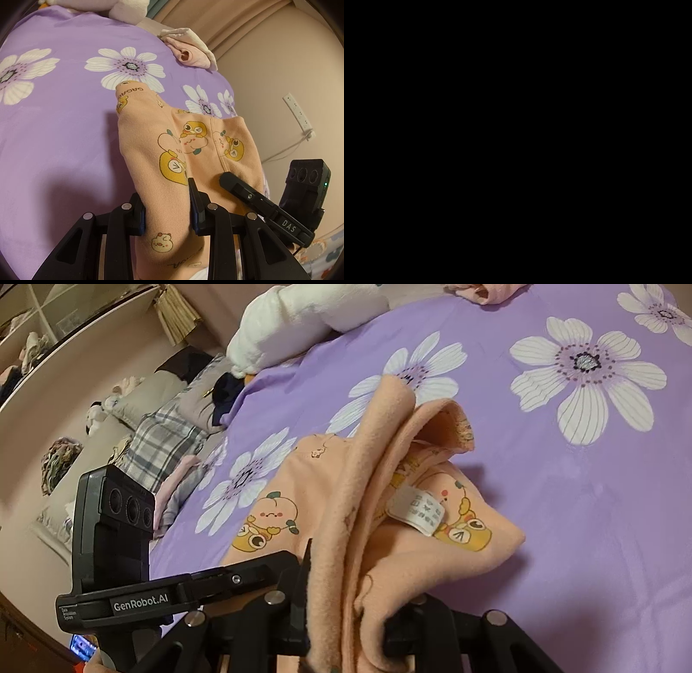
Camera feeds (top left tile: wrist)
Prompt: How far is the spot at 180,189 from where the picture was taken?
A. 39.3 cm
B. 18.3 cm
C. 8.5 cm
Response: C

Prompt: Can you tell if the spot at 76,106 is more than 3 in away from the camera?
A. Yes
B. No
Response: A

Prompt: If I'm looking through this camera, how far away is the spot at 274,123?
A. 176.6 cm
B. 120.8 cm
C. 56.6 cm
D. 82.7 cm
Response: D

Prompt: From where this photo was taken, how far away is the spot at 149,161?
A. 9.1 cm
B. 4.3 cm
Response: A

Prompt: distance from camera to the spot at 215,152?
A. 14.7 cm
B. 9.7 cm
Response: A

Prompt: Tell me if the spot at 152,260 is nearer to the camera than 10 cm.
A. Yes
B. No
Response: A

